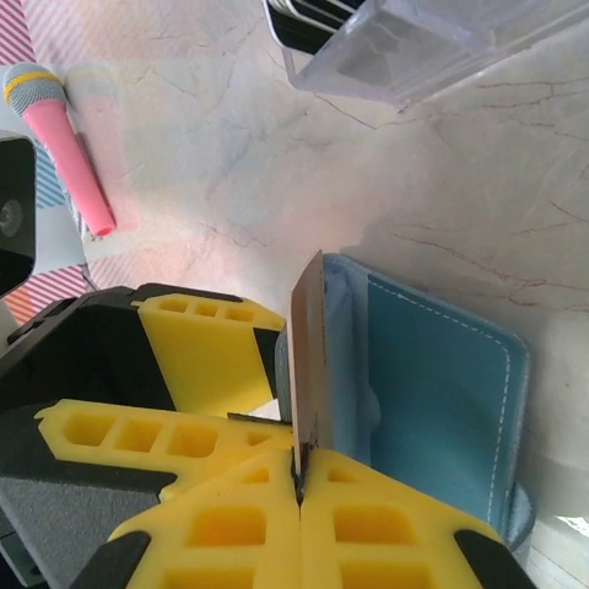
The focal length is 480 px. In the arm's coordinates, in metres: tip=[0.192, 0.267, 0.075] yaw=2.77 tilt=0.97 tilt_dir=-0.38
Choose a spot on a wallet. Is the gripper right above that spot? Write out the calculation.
Wallet: pixel (430, 379)
Going straight down, the gripper lands at: (494, 372)
Gap right in the picture ≈ -0.018 m
Gap up in the picture ≈ -0.012 m
Picture right, in the arm's axes = (cos(yaw), sin(yaw)) = (cos(2.77), sin(2.77)) = (-0.932, 0.363)
Picture up, in the arm's axes = (-sin(yaw), cos(yaw)) = (-0.363, -0.932)
Move = gap right × picture right + gap up × picture up = -0.018 × (-0.932, 0.363) + (-0.012) × (-0.363, -0.932) = (0.021, 0.005) m
New position = tip + move = (0.192, 0.267) + (0.021, 0.005) = (0.213, 0.272) m
Length of the move = √(0.021² + 0.005²) = 0.022 m
Lined up (within 0.02 m)? 0.022 ≥ 0.02, so no
